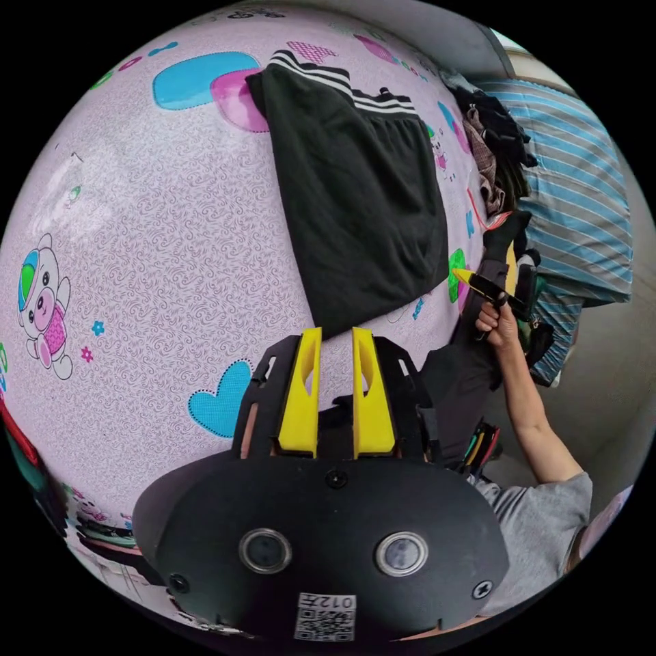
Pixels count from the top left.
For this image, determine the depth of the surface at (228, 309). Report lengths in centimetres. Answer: 17.3 cm
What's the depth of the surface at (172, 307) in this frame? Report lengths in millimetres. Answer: 141 mm
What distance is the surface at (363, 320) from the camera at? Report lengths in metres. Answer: 0.257 m
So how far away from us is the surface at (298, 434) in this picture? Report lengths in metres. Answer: 0.065 m
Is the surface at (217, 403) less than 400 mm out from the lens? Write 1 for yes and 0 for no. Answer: 1
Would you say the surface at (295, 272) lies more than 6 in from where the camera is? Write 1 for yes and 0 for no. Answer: 1
